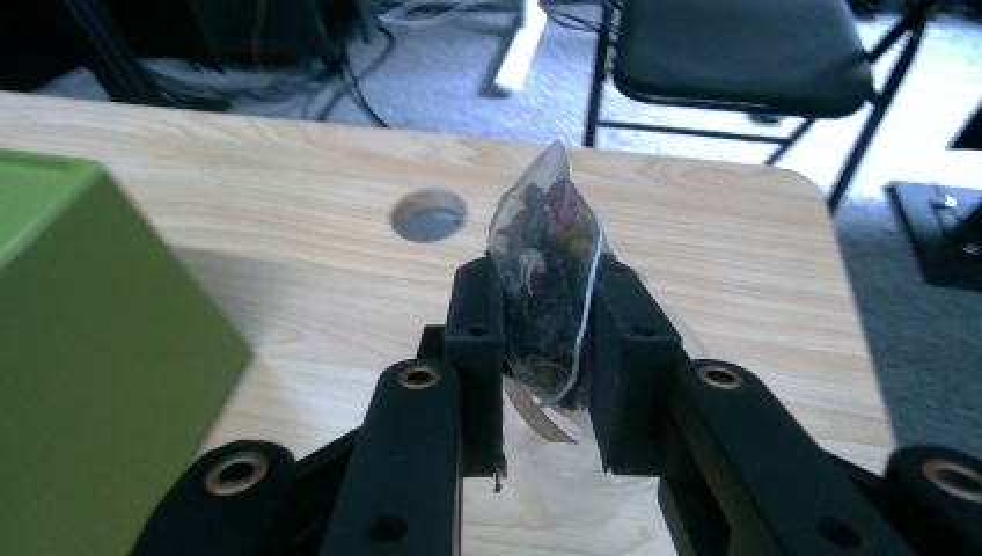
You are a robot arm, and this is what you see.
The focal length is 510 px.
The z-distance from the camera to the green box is 18.6 centimeters.
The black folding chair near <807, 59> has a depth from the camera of 73.9 centimeters.
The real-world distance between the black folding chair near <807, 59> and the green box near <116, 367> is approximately 89.6 centimeters.
